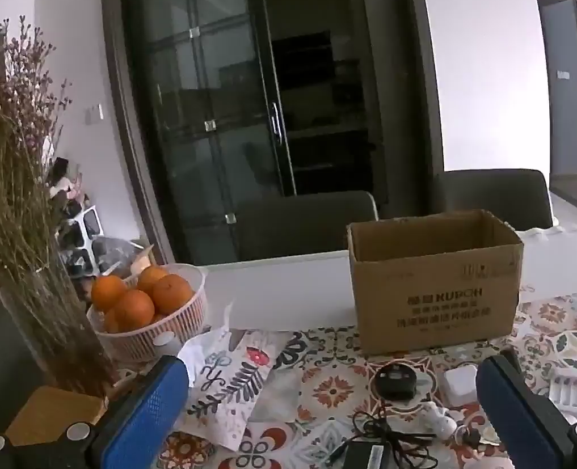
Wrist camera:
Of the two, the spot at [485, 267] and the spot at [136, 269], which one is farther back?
The spot at [136, 269]

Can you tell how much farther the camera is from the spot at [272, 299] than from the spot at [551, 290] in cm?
18 centimeters

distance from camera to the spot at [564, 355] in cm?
35 centimeters

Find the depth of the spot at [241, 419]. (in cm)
37 centimeters

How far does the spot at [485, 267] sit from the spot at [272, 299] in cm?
41 centimeters

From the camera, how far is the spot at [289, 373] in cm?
47 centimeters

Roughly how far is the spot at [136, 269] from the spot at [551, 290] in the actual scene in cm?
181 centimeters

